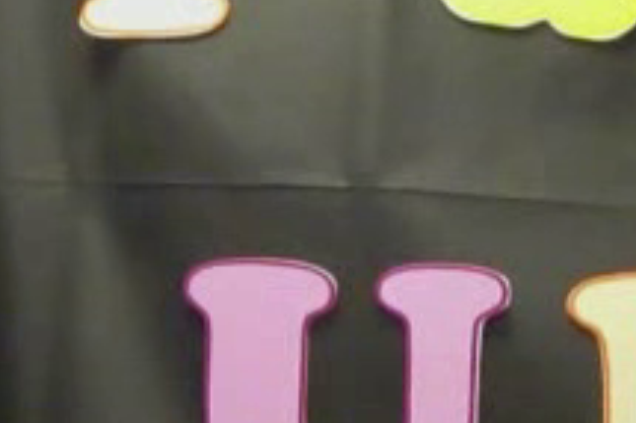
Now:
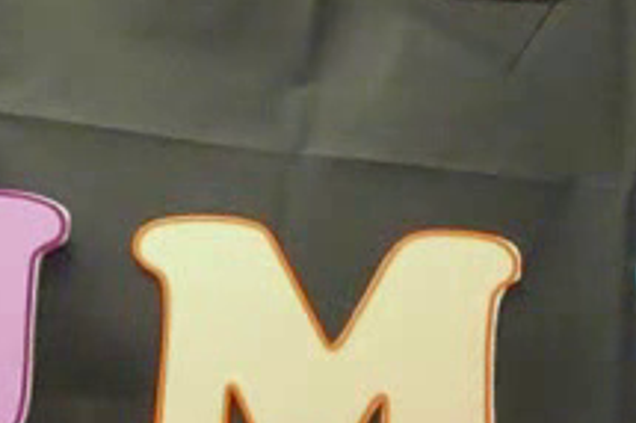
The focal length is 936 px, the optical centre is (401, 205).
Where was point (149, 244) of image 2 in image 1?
[581, 302]
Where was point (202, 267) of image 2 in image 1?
[632, 319]
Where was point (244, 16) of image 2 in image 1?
[625, 87]
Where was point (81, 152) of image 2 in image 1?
[502, 222]
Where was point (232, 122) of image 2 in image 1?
[631, 185]
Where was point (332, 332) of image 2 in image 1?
out of view
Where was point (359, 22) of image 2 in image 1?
out of view
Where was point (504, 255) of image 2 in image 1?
out of view
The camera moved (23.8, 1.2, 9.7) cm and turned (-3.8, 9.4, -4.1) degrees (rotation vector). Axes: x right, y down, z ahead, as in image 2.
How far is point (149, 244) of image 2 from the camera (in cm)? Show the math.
Match in image 1: (581, 302)
Lens distortion: too large to triangulate
Estimated depth ≈ 79.7 cm
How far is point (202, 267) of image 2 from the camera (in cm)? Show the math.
Match in image 1: (632, 319)
Lens distortion: too large to triangulate
Estimated depth ≈ 79.7 cm
